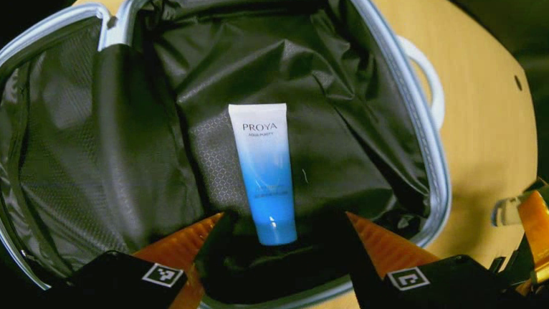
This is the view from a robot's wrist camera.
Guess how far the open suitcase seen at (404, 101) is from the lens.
170 mm
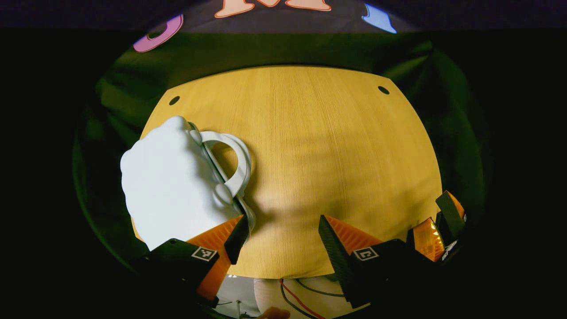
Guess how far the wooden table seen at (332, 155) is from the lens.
296 mm
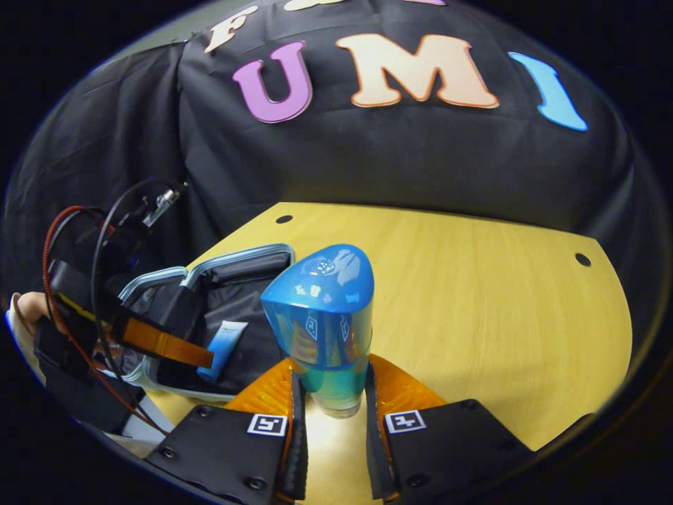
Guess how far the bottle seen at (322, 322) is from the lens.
68 mm
